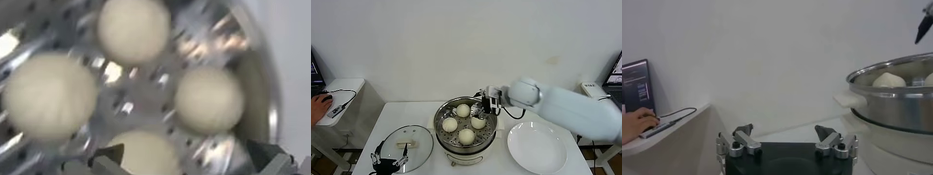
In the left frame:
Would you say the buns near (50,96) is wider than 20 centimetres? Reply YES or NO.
NO
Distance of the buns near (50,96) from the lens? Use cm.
I'd estimate 23.4 centimetres.
